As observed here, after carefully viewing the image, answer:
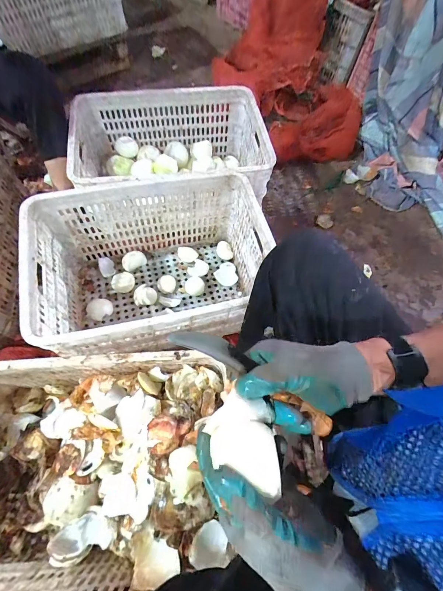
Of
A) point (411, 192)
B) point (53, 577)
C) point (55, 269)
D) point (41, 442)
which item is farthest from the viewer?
point (411, 192)

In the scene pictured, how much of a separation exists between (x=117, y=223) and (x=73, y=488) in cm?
61.1

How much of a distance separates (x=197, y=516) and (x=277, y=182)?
1.165m

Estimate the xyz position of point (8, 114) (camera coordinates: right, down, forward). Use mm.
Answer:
(-780, -662, 1054)

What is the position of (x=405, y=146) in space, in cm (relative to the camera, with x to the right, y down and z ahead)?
(75.1, -60.5, 117.3)

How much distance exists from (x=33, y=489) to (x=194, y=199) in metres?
0.737

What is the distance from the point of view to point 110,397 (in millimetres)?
566

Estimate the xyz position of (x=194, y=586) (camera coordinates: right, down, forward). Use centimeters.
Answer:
(-3.3, 34.9, 34.6)

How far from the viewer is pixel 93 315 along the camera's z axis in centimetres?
82.5

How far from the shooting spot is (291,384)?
0.302m

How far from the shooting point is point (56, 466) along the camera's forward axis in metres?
0.569

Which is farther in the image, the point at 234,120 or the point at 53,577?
the point at 234,120

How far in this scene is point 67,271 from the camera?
2.659 ft

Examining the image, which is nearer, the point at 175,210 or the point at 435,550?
the point at 435,550

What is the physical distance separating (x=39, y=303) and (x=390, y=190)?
1.297 m

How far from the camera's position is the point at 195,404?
53.9 cm

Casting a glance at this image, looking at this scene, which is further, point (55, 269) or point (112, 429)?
point (55, 269)

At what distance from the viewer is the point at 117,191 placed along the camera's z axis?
684 millimetres

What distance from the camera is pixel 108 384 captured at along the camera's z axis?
0.559m

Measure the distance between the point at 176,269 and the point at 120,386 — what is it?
0.430 meters

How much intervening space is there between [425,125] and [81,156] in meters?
1.238

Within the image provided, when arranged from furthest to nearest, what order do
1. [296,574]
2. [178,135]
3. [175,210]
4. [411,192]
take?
[411,192], [178,135], [175,210], [296,574]

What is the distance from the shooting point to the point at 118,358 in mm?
526
